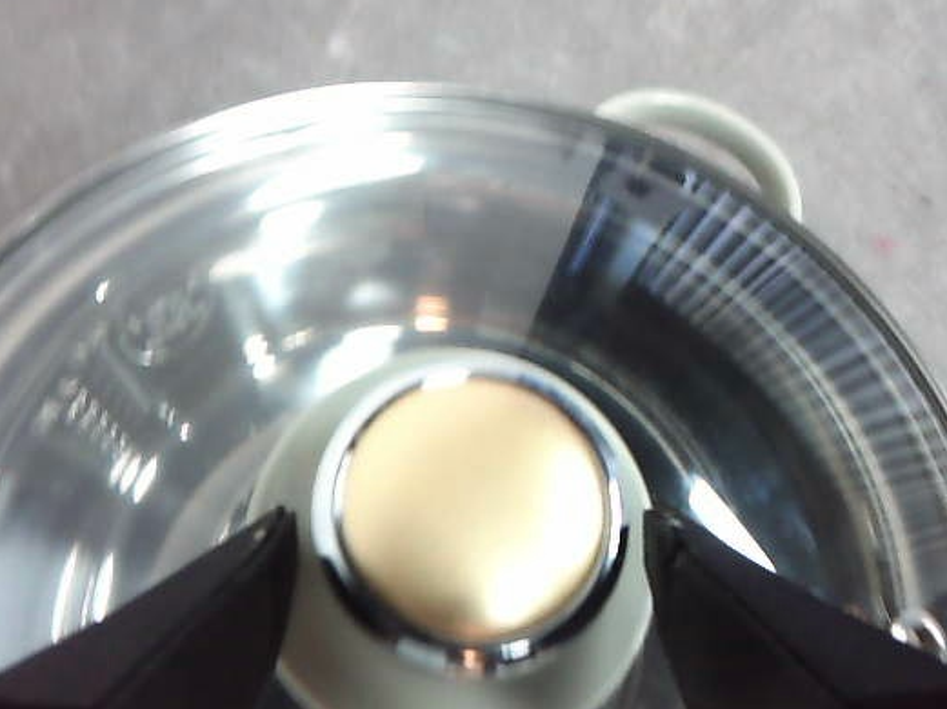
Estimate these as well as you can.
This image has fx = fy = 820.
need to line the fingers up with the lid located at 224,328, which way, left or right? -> Left
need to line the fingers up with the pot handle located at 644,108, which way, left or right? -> Right
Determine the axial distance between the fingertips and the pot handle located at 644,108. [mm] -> Roughly 144mm
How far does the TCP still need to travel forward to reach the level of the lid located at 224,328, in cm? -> Roughly 9.9cm
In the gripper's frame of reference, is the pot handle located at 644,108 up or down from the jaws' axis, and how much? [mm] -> Up: 57mm
